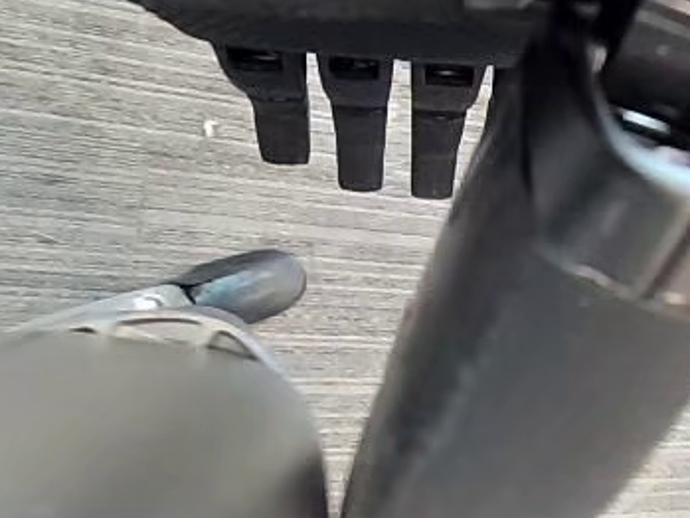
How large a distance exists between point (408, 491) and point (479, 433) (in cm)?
1.6

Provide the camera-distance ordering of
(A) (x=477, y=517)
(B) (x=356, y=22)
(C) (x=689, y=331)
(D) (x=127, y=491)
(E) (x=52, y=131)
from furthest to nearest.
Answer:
(E) (x=52, y=131) > (D) (x=127, y=491) > (B) (x=356, y=22) > (A) (x=477, y=517) > (C) (x=689, y=331)

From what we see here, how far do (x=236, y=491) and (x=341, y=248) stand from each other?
47.6 cm

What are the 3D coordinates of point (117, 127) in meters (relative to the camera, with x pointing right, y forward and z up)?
(-0.222, 0.644, 0.133)

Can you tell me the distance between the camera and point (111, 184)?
645 millimetres

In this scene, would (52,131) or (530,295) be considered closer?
(530,295)

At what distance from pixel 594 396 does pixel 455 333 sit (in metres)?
0.015

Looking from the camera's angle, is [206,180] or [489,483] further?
[206,180]

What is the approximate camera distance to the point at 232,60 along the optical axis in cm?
12.9

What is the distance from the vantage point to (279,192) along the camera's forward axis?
2.175 ft

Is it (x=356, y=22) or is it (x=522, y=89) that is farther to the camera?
(x=356, y=22)

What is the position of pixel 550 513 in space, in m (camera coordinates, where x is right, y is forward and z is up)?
(0.023, 0.068, -0.029)

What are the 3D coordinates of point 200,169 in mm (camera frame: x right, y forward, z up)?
(-146, 653, 94)

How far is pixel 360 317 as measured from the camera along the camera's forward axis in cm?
67.7

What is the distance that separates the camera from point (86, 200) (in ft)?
2.112

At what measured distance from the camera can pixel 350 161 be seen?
177mm

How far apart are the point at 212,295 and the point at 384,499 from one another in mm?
528

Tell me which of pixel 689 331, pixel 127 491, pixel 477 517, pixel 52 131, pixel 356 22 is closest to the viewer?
pixel 689 331

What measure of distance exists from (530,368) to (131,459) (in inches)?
6.93

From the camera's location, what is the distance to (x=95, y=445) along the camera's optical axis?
8.26 inches

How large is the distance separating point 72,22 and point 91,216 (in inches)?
7.56

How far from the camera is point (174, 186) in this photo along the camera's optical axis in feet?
2.137

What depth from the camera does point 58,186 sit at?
2.105 ft
